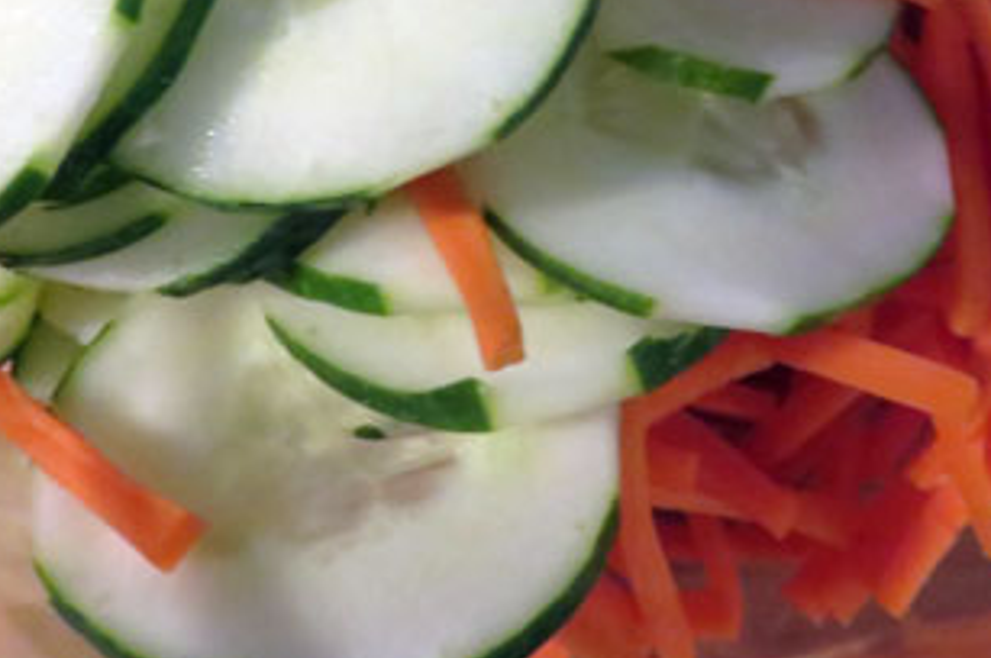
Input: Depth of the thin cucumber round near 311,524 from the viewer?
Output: Looks like 7.7 in.
